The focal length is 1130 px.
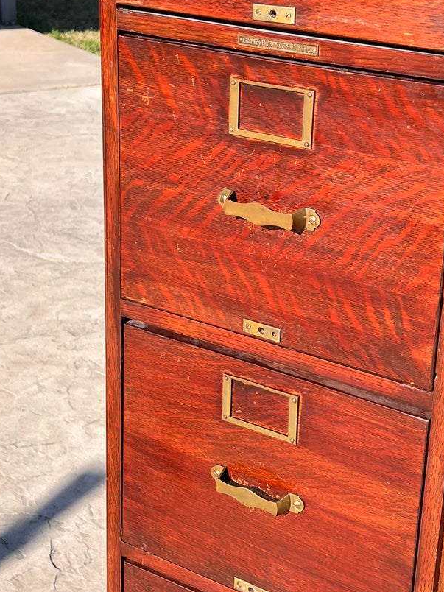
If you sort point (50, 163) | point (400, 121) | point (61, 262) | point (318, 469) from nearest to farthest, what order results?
point (400, 121), point (318, 469), point (61, 262), point (50, 163)

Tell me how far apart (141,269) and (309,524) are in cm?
41

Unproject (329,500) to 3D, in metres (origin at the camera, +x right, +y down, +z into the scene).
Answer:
(0.14, 0.27, 1.47)

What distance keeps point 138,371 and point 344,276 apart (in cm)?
40

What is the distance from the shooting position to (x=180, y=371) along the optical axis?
157 centimetres

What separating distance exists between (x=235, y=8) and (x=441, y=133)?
295 mm

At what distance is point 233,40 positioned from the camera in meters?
1.34

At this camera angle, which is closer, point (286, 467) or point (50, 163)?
point (286, 467)

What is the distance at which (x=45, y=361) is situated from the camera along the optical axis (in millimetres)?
3474

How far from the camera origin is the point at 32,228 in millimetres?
4492

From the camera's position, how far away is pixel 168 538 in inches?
66.2

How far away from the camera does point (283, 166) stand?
1.35 metres

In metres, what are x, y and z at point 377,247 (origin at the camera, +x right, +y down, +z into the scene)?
(0.18, -0.06, 1.31)

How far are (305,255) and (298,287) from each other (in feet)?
0.15

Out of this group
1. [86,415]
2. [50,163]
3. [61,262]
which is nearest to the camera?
[86,415]

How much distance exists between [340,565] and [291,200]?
0.49 metres

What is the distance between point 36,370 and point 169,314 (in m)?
1.94

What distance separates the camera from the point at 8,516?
2.75 metres

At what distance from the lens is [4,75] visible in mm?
6860

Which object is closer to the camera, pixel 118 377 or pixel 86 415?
pixel 118 377

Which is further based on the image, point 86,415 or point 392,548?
point 86,415

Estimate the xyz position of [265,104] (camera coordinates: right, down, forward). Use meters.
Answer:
(0.05, -0.23, 1.34)

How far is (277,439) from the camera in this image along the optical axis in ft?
4.90
